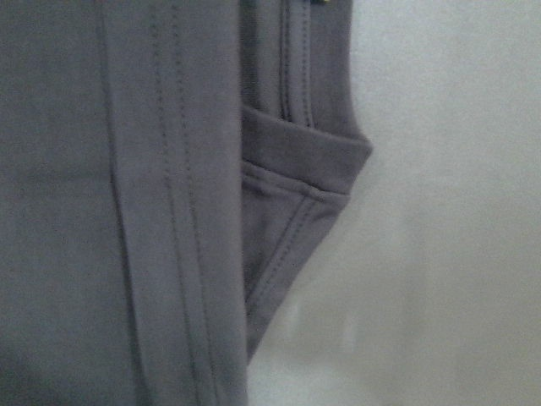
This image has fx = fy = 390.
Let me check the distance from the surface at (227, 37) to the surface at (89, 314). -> 4 inches
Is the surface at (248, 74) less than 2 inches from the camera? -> nope
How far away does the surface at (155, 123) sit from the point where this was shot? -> 5 inches
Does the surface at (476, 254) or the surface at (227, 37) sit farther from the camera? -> the surface at (476, 254)
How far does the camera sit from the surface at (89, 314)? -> 5 inches
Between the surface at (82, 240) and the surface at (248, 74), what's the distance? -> 3 inches
